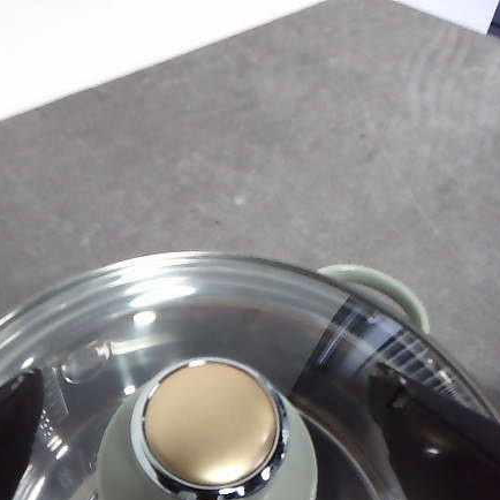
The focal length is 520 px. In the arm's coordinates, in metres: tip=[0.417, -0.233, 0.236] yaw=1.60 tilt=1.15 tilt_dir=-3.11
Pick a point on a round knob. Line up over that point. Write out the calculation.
Round knob: pixel (209, 430)
Where the gripper would land: (208, 438)
Offset right in the picture ≈ 0.000 m
Offset up in the picture ≈ 0.003 m
Picture right, in the arm's axes = (cos(yaw), sin(yaw)) = (cos(1.60), sin(1.60)) = (-0.029, 1.000)
Picture up, in the arm's axes = (-sin(yaw), cos(yaw)) = (-1.000, -0.029)
Move = offset right × picture right + offset up × picture up = 0.000 × (-0.029, 1.000) + 0.003 × (-1.000, -0.029) = (-0.003, 0.000) m
New position = tip + move = (0.417, -0.233) + (-0.003, 0.000) = (0.414, -0.233) m
Length of the move = √((-0.003)² + 0.000²) = 0.003 m
Already lined up (within 0.02 m)? 0.003 < 0.02, so yes
